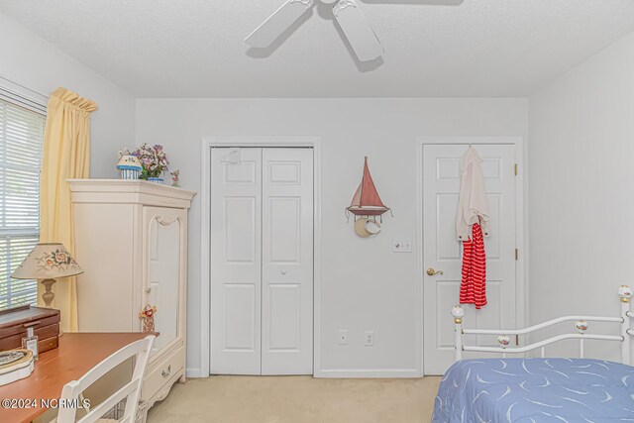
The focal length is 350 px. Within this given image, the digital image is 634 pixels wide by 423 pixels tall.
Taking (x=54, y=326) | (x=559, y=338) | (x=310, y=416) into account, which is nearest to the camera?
(x=54, y=326)

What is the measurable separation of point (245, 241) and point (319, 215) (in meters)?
0.71

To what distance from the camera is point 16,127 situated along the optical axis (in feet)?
6.57

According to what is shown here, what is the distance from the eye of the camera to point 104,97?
2.71 m

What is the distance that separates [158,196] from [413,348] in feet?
7.97

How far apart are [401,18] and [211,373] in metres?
3.11

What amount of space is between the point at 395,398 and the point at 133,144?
3038 millimetres

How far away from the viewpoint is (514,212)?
10.2ft

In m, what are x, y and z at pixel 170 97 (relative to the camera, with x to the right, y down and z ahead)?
(-1.28, -1.00, 3.11)

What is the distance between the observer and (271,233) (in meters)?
3.16

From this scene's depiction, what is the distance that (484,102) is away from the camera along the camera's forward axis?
122 inches

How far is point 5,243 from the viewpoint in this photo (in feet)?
6.37

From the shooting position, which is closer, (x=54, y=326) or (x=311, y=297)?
(x=54, y=326)

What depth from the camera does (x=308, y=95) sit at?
306 cm

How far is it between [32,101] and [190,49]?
96 centimetres

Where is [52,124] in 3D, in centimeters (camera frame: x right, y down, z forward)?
(-160, -53, 215)

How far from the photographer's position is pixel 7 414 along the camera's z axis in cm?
117

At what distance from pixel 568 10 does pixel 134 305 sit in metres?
2.98

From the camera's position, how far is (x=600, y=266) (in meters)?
2.27

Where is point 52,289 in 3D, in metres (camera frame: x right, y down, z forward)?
(-1.59, 0.47, 2.12)

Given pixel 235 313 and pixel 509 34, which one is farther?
pixel 235 313

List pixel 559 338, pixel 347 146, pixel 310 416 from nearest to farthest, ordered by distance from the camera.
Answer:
pixel 559 338, pixel 310 416, pixel 347 146

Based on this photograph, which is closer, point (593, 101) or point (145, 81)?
point (593, 101)
